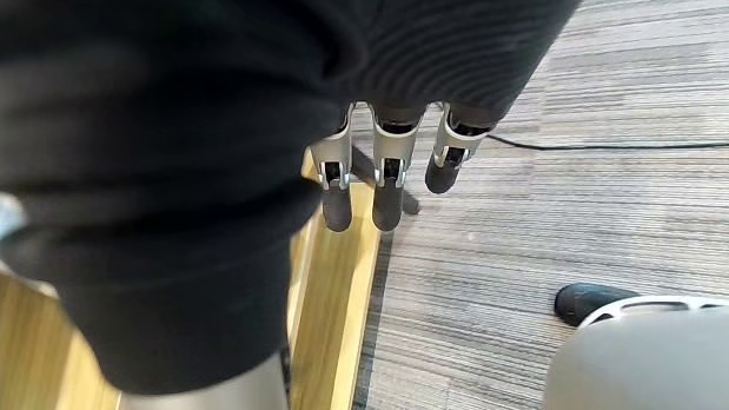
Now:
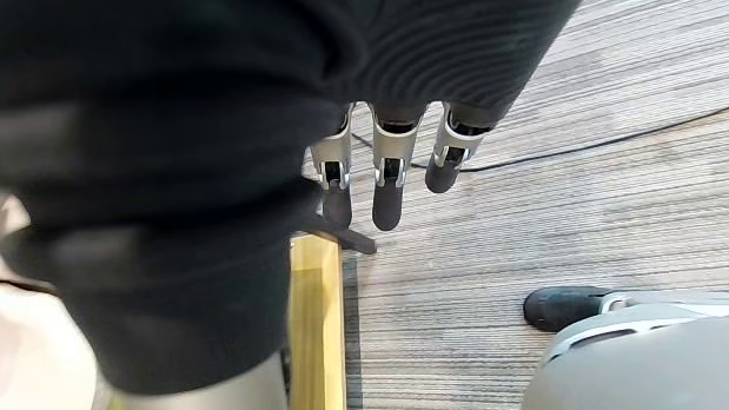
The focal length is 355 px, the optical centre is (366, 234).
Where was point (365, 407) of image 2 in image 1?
[376, 357]
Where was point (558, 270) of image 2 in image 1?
[601, 268]
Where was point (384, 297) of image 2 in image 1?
[416, 259]
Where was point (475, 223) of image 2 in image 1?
[526, 204]
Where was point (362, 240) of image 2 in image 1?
[406, 199]
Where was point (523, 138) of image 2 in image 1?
[601, 124]
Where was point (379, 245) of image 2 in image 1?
[423, 207]
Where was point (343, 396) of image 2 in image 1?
[359, 342]
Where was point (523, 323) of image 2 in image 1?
[551, 313]
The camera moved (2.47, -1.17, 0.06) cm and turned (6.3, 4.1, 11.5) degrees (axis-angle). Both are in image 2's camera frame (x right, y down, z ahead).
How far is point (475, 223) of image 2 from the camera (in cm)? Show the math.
In image 1: (526, 204)
Lens distortion: small
Without the rotation = (526, 204) rotated by (-6.3, -4.1, -11.5) degrees = (490, 215)
Disparity in x = 490 - 475 = 15 px
Pixels from centre = 490 - 366 = 124 px
Depth = (focal length × move right - pixels from centre × move ahead) / disparity = (355 × 2.47 - 124 × 0.06) / 15 = (876.85 - 7.44) / 15 = 869.41 / 15 = 58.0 cm
